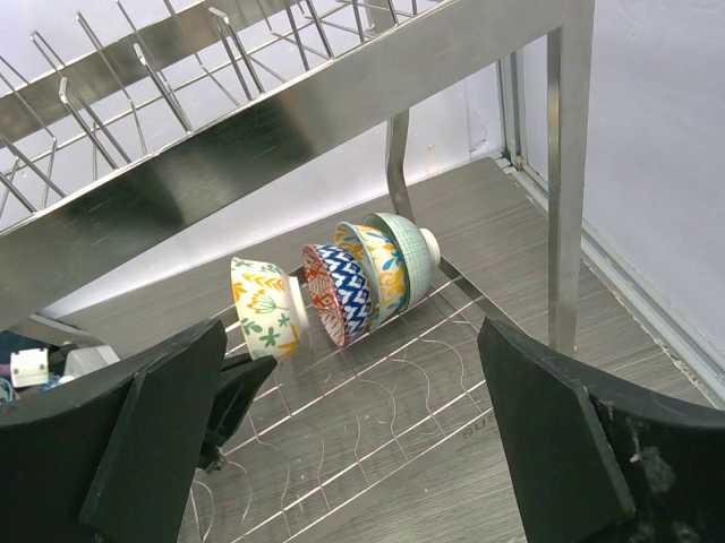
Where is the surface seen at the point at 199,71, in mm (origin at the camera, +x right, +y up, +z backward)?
(-207, 271, -583)

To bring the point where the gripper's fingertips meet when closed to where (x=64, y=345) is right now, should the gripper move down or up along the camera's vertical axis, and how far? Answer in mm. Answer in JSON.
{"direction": "down", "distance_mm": 26}

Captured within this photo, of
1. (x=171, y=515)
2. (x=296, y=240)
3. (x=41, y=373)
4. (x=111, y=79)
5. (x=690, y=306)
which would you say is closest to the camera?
(x=171, y=515)

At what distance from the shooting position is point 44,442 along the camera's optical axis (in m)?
0.066

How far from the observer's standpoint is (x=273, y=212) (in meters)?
0.740

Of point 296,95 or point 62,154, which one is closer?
point 296,95

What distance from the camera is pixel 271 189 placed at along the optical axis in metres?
0.715

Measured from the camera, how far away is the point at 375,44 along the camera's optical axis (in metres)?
0.160

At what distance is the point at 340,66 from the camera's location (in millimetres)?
158

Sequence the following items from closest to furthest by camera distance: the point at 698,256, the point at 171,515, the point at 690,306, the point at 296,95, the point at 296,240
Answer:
the point at 171,515 → the point at 296,95 → the point at 698,256 → the point at 690,306 → the point at 296,240

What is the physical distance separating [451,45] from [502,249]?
0.427 metres

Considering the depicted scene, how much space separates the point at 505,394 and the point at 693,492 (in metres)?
0.070

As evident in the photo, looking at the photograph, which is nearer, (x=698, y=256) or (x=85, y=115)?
(x=698, y=256)

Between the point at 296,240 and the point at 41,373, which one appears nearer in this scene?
the point at 41,373

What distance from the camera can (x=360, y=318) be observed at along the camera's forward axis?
0.440 m

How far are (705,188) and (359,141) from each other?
449 millimetres

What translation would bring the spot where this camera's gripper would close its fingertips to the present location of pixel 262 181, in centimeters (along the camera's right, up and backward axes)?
(-3.4, 5.4, -2.1)

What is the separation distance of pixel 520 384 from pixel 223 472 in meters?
0.437

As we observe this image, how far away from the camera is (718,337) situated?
0.437m

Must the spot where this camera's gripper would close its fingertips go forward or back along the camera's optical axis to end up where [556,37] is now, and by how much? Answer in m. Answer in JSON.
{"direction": "forward", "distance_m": 0.044}

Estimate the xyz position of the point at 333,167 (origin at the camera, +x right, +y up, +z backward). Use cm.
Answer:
(-3.7, 17.4, -71.1)

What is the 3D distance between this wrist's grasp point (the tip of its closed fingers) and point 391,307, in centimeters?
30.3

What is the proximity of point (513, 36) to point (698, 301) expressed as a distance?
408 mm

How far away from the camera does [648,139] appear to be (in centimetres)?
43.8

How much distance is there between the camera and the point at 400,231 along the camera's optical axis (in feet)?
1.461

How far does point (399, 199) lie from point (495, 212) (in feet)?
0.538

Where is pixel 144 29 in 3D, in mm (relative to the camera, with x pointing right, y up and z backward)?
(-159, 185, -330)
